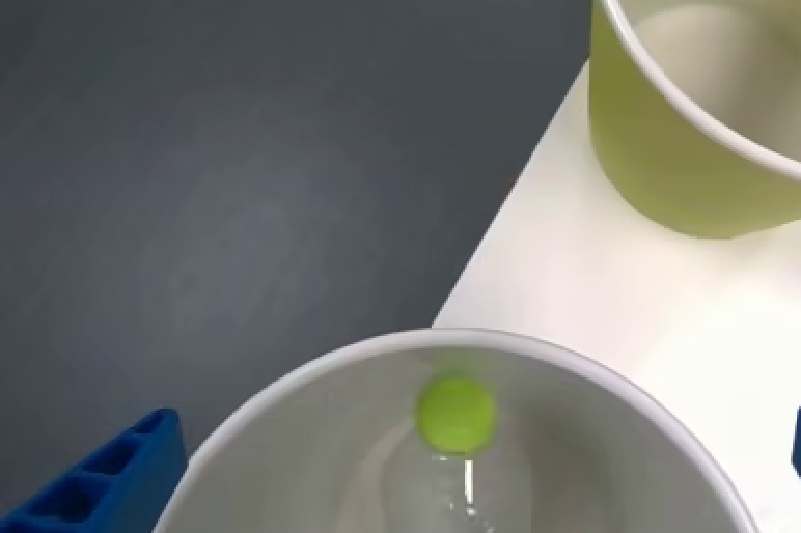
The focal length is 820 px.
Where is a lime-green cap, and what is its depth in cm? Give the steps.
Pixel: (447, 413)
Edge pixels: (416, 415), (494, 415)
Span in pixels = 494 - 416 = 78 px
True span ≈ 3.1 cm
Distance from the camera = focal length · true span / span in pixels = 820 · 3.1 / 78 = 32.6 cm
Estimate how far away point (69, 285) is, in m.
1.188
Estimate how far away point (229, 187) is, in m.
1.227
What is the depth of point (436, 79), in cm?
127.2
